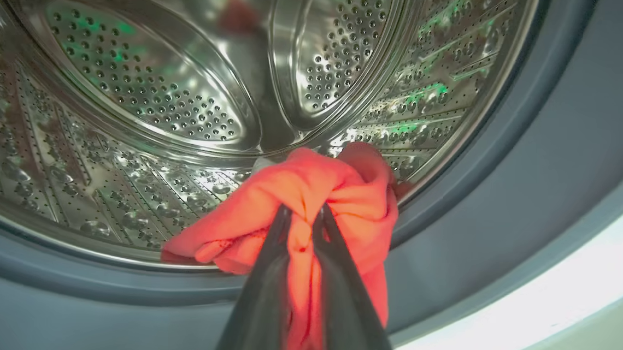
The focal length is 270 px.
Measured from the camera, the point at (193, 339) is 0.166 metres away.
The distance between the lens and the point at (529, 106) is 0.115 metres.
The distance from the camera to the point at (150, 259) is 0.208 metres.
The distance from the camera to the point at (550, 215) is 0.113 metres.
From the lens, the point at (536, 233) is about 0.117 metres away.
